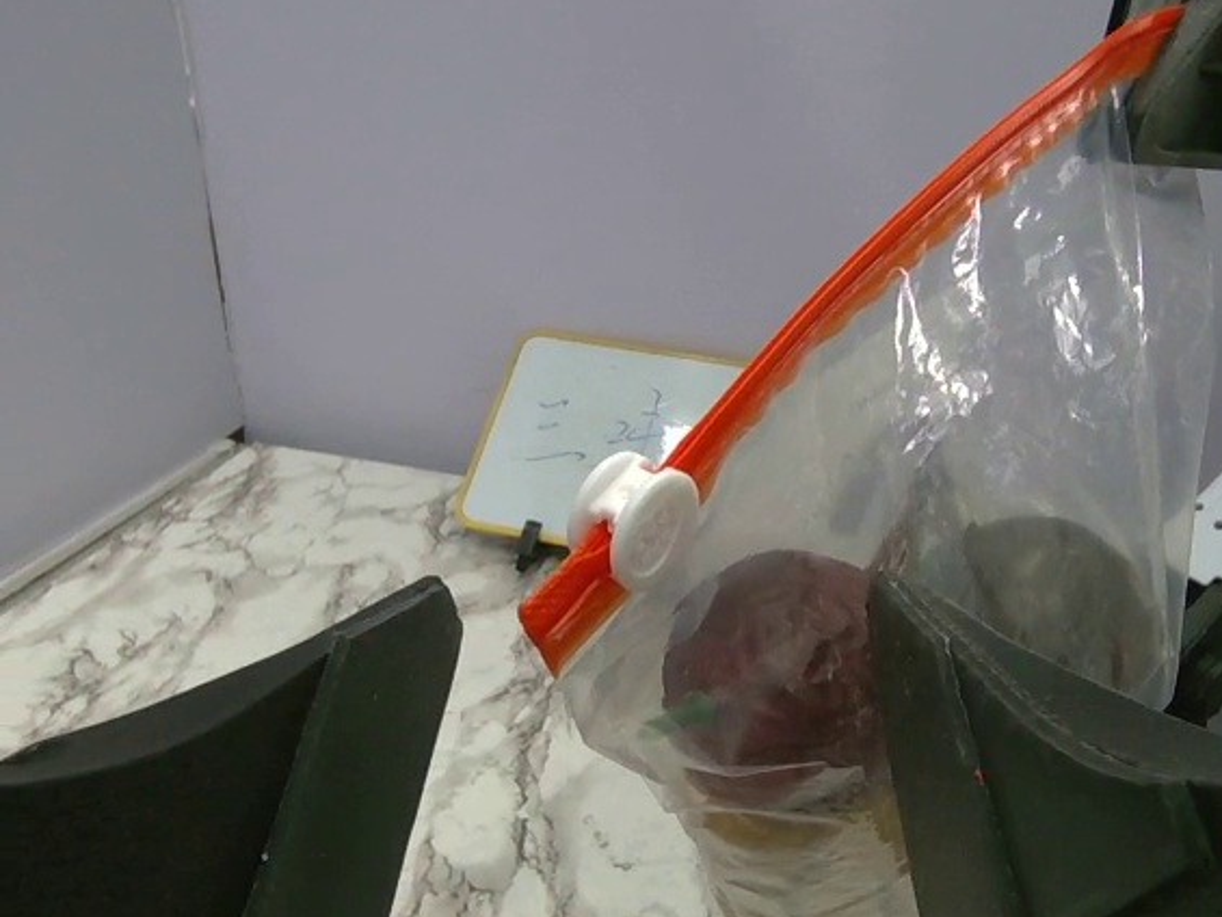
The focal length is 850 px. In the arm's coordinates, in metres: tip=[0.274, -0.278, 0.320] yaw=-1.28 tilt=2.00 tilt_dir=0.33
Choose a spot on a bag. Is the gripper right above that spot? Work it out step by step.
Bag: pixel (959, 366)
Going straight down, the gripper lands: below the image
Error right in the image ≈ 0.055 m
Error up in the image ≈ 0.031 m
Image right, in the arm's axes = (cos(yaw), sin(yaw)) = (cos(-1.28), sin(-1.28)) = (0.287, -0.958)
Image up, in the arm's axes = (-sin(yaw), cos(yaw)) = (0.958, 0.287)
Move = error right × image right + error up × image up = 0.055 × (0.287, -0.958) + 0.031 × (0.958, 0.287) = (0.045, -0.044) m
New position = tip + move = (0.274, -0.278) + (0.045, -0.044) = (0.319, -0.322) m
Distance to move = √(0.045² + (-0.044)²) = 0.063 m
Lined up (within 0.02 m)? 0.063 ≥ 0.02, so no
